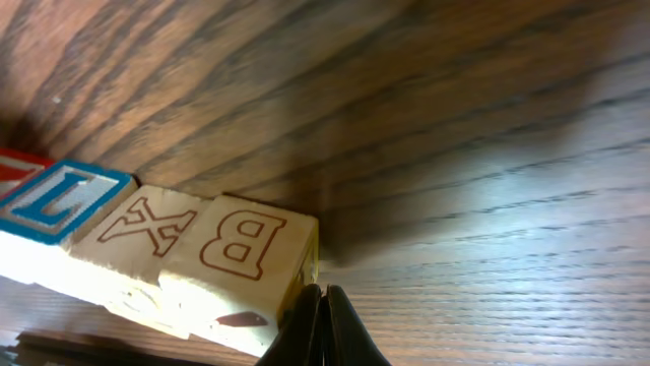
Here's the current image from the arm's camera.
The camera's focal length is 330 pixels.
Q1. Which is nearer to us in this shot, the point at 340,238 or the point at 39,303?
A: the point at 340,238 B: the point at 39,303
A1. A

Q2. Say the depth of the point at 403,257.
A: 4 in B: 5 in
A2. A

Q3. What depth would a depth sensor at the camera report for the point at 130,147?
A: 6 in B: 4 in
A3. B

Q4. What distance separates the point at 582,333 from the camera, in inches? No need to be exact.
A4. 4 in

